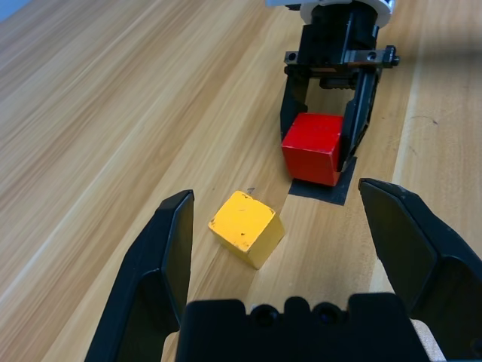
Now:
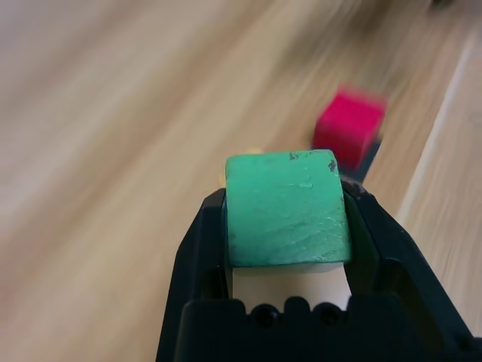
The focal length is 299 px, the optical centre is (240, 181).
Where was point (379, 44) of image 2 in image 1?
hidden
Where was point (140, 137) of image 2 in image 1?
[139, 192]
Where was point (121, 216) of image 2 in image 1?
hidden
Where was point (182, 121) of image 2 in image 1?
[175, 171]
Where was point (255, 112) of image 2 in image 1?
[239, 152]
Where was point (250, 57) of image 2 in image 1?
[228, 106]
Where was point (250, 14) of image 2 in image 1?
[224, 70]
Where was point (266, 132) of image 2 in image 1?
[251, 167]
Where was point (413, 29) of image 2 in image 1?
hidden
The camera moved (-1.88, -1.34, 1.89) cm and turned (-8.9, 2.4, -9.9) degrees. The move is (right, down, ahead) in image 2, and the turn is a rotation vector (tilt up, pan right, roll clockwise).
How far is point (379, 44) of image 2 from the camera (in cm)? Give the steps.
Match in image 1: hidden, so can't triangulate
Depth ≈ 30.3 cm
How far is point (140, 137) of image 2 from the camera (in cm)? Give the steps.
Match in image 1: (139, 192)
Lens distortion: small
With the camera's turn undone = (139, 192) rotated by (8.9, -2.4, 9.9) degrees = (127, 126)
Parallax in x = 127 − 140 = -13 px
Pixels from centre = 127 − 240 = -113 px
Depth = (focal length × move right − pixels from centre × move ahead) ÷ parallax = (299 × (-1.88) − (-113) × 1.89) ÷ (-13) = (-562.12 − (-213.57)) ÷ (-13) = -348.55 ÷ (-13) = 26.8 cm
